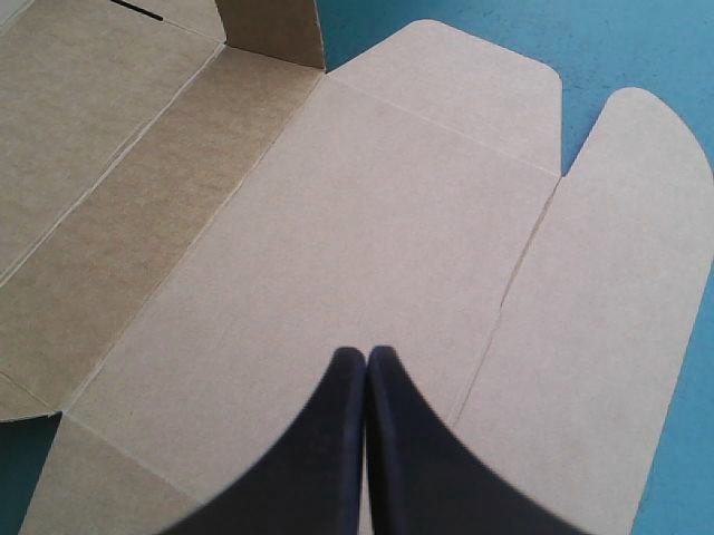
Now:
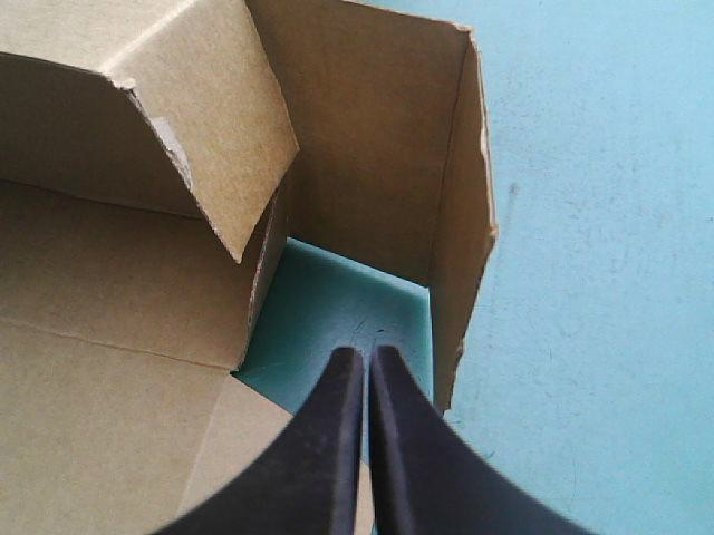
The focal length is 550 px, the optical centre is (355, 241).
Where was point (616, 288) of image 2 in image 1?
out of view
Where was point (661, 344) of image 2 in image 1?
out of view
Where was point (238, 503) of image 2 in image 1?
on the gripper
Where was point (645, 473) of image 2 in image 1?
out of view
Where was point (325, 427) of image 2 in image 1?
on the gripper
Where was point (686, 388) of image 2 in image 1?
out of view
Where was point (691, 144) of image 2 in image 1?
out of view
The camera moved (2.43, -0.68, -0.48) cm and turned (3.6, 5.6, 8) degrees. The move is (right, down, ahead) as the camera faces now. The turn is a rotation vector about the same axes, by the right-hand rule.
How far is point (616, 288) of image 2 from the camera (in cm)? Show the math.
Match in image 1: out of view, so can't triangulate
Depth: about 35.5 cm
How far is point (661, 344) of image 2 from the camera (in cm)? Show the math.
Match in image 1: out of view, so can't triangulate
Depth: about 33.5 cm
